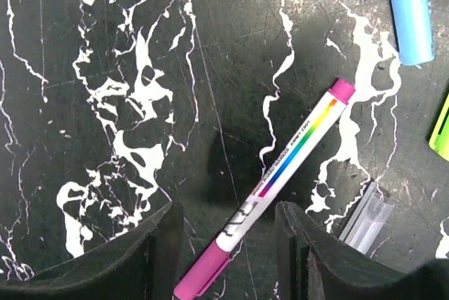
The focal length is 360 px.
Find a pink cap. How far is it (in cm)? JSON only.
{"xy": [212, 262], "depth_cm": 18.7}
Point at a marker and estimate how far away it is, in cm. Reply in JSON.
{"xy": [330, 108], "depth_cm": 15.1}
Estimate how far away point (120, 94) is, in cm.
17.5
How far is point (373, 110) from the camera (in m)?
0.159
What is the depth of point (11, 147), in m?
0.195
